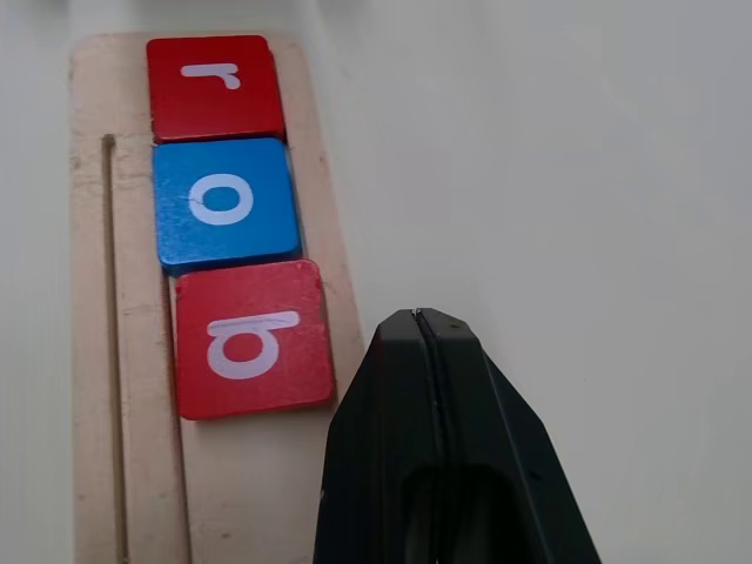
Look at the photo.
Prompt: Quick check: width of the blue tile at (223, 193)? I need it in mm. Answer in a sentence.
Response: I'd put it at 30 millimeters.

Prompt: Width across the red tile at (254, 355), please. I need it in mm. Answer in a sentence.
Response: It measures about 31 millimeters.

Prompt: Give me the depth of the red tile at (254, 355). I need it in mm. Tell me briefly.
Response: 96 millimeters, roughly.

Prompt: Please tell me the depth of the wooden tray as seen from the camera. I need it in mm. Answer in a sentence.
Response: It's 90 millimeters away.

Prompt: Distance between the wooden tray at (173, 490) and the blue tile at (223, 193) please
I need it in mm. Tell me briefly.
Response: 64 millimeters or so.

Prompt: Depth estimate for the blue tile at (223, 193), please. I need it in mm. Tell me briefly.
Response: Estimated at 106 millimeters.

